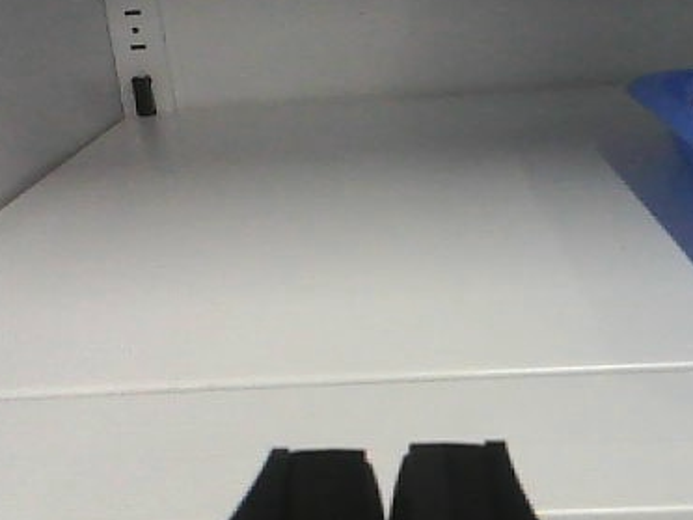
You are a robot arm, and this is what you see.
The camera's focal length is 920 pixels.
(1) Tell me the distance between the camera and point (x=73, y=12). Report lengths in cm.
Solution: roughly 50.1 centimeters
(2) How far away from the viewer does point (x=543, y=340) sit (cm)?
Solution: roughly 24.6 centimeters
(3) What is the distance between the camera and point (x=146, y=66) (cm)?
Solution: roughly 56.6 centimeters
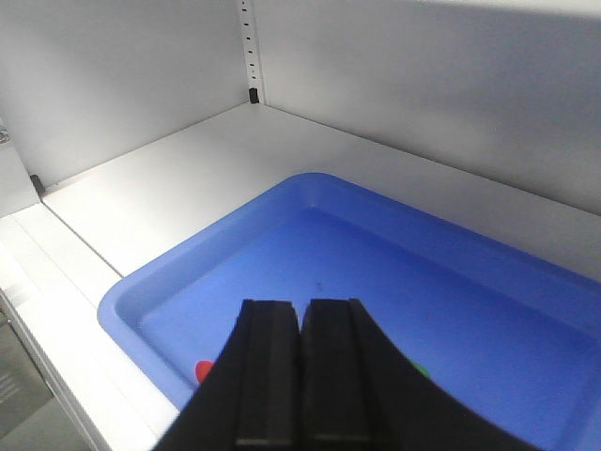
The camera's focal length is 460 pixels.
(4) Tell me the distance between the camera and point (x=499, y=148). Report lengths in cm.
Solution: roughly 50.4 centimeters
(5) How far away from the viewer does point (x=219, y=83) sit (cm)?
Solution: roughly 71.5 centimeters
(6) What is the distance between the camera and point (x=151, y=272) (cm)?
Solution: roughly 38.2 centimeters
